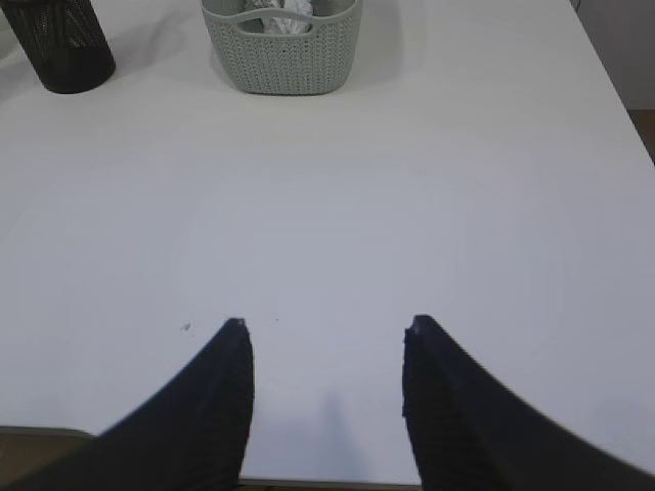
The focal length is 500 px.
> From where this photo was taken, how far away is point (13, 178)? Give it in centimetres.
about 45.9 cm
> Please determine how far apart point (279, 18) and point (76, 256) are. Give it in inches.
about 10.4 in
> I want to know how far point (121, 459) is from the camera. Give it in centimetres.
about 6.6 cm
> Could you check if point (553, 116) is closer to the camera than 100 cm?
yes
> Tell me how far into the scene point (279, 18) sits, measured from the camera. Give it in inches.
about 17.6 in
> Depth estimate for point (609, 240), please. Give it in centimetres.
about 39.8 cm
